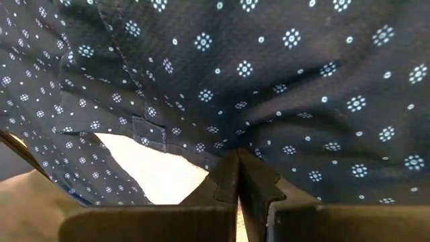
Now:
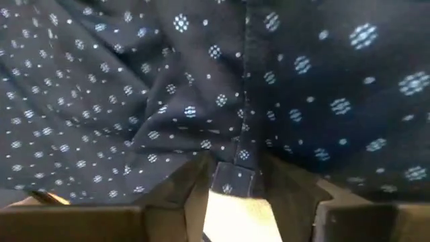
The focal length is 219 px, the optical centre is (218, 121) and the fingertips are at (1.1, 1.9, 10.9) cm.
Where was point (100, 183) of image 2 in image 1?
[43, 120]
